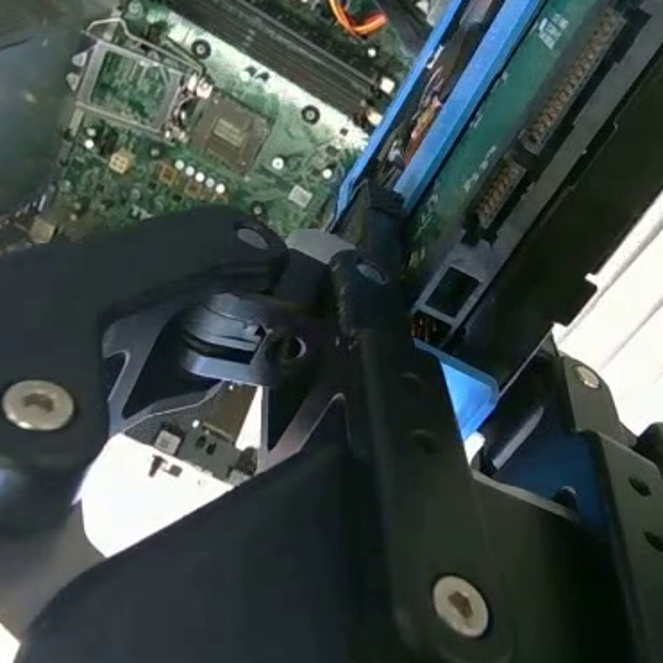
The square chip at (227, 129) measures 4.3cm across.
Along the camera's viewing axis, the square chip at (227, 129) is 44.6cm out.
